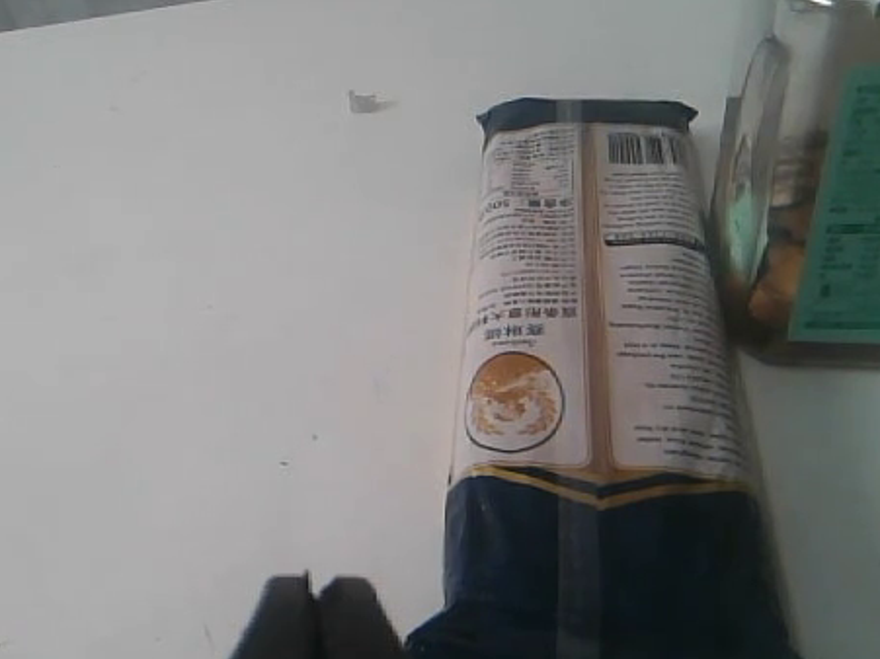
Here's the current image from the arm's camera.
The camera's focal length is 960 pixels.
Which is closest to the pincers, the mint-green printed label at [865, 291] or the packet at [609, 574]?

packet

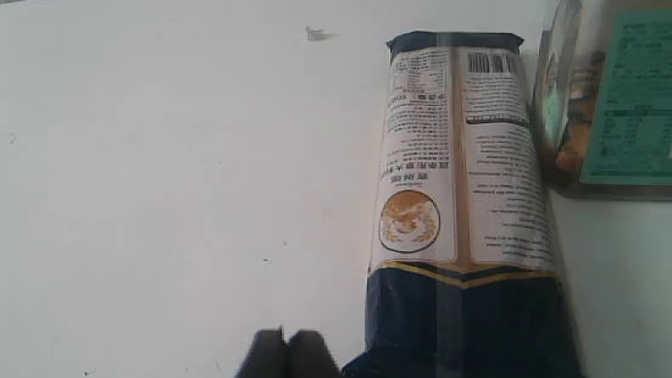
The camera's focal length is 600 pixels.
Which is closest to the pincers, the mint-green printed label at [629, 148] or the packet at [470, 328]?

packet

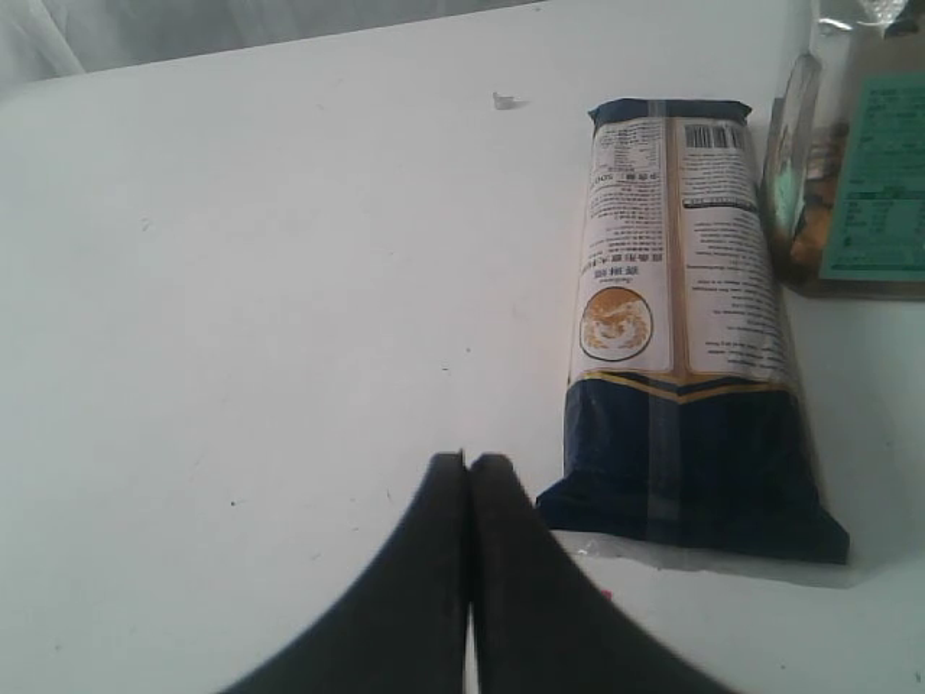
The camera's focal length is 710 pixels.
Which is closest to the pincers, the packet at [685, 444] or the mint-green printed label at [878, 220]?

packet

